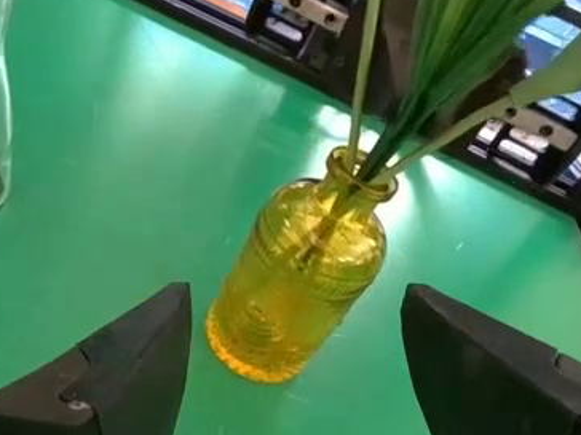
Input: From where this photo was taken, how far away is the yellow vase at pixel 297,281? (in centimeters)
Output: 22.5 cm
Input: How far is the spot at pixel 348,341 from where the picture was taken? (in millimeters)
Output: 333 mm
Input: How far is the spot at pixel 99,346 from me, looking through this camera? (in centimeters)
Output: 7.3 cm
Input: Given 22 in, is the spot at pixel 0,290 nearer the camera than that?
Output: yep
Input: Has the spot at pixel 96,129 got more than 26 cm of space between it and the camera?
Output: yep
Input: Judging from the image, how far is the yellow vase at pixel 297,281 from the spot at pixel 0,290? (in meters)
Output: 0.153 m
